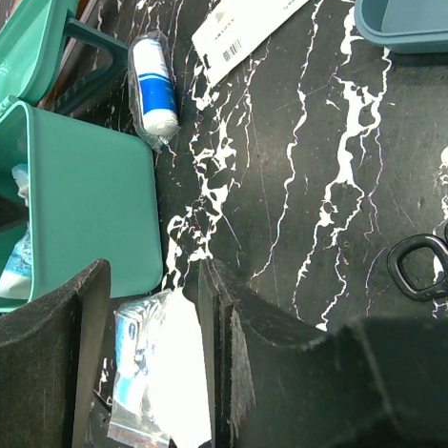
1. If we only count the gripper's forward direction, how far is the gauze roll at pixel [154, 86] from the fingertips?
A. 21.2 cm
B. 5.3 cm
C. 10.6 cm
A
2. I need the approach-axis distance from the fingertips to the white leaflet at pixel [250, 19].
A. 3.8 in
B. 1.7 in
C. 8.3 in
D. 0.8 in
C
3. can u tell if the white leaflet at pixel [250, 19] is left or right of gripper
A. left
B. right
B
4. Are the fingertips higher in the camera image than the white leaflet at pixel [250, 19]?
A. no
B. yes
A
